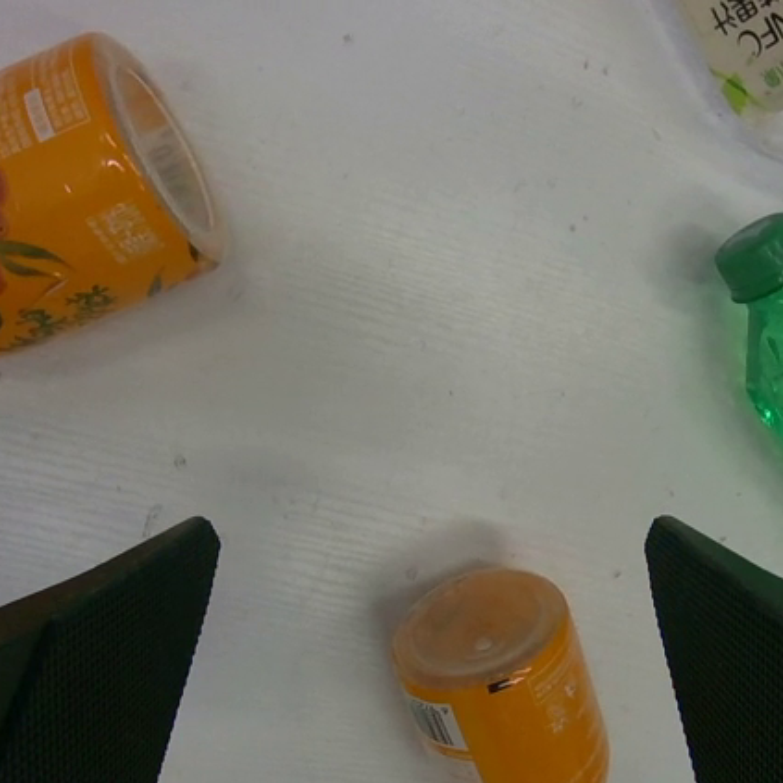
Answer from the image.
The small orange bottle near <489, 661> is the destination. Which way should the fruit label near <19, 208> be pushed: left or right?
right
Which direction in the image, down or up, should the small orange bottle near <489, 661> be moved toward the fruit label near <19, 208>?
up
